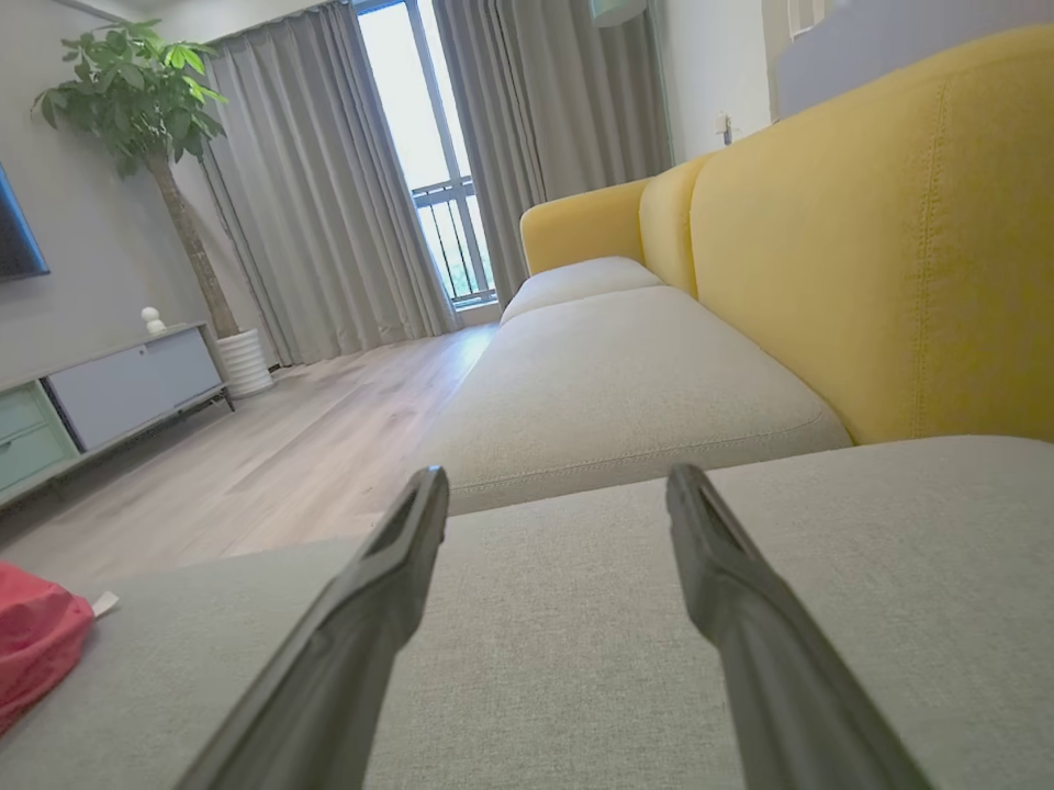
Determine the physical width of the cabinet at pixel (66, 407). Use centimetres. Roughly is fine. About 33 centimetres
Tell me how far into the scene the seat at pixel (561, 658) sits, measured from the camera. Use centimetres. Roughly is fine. About 29 centimetres
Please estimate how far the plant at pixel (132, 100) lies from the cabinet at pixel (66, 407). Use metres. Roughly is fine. About 1.64 metres
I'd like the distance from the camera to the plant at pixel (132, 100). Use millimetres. About 2527 millimetres
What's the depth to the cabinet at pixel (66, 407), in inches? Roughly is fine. About 78 inches
